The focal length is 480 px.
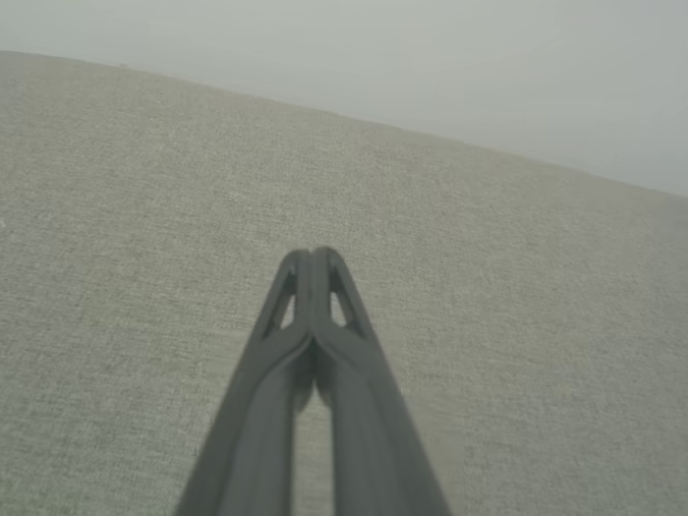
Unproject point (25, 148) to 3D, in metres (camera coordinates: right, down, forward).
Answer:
(-0.202, -0.069, 0.296)

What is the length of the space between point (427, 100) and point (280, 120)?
27.3cm

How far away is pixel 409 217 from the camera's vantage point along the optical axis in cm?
32.7

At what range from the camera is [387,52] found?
22.95 inches

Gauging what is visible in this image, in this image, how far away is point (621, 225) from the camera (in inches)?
15.45

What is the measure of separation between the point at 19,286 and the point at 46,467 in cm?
8.9

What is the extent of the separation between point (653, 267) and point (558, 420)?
0.598ft

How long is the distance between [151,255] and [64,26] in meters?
0.507

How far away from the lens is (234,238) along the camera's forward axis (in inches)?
10.72

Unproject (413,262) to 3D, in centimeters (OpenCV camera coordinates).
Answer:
(4.1, 0.2, 29.1)

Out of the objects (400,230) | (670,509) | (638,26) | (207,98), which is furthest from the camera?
(638,26)

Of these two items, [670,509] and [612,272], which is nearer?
[670,509]

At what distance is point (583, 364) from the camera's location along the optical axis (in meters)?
0.262

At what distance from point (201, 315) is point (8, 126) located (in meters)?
0.214

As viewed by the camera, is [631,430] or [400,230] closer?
[631,430]

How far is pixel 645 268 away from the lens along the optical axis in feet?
1.142

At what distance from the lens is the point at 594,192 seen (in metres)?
0.440

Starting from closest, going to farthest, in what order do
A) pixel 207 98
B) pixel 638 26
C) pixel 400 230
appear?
pixel 400 230 → pixel 207 98 → pixel 638 26

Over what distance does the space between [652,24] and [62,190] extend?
2.109 ft

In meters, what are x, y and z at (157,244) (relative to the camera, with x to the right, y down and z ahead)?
(-0.099, -0.008, 0.255)

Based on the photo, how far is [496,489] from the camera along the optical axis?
0.205m

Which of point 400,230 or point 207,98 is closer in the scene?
point 400,230

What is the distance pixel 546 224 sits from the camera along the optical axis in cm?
36.5
